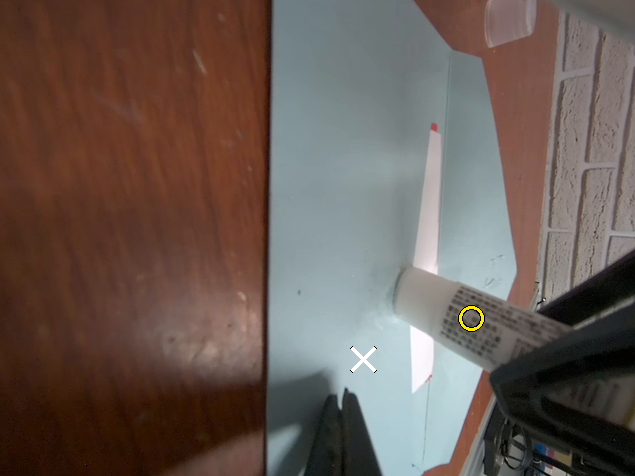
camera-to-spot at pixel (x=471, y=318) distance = 99 millimeters
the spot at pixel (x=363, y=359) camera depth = 110 millimeters
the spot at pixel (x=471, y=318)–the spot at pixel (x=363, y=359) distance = 43 millimeters
